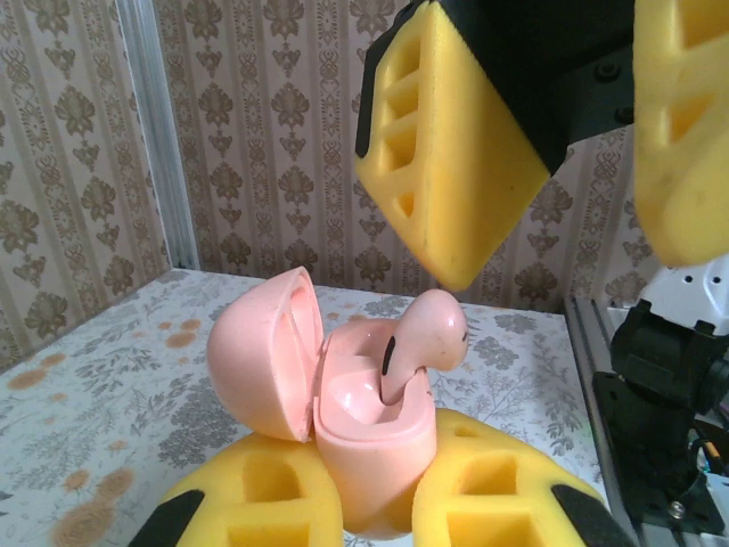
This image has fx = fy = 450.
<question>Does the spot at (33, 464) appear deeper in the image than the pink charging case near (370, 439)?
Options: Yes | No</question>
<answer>Yes</answer>
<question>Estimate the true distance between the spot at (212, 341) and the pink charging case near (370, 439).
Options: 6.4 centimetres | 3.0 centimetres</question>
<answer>3.0 centimetres</answer>
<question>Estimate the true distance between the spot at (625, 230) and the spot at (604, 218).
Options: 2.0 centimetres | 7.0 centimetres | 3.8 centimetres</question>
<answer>3.8 centimetres</answer>
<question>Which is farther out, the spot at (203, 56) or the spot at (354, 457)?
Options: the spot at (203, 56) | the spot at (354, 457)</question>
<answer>the spot at (203, 56)</answer>
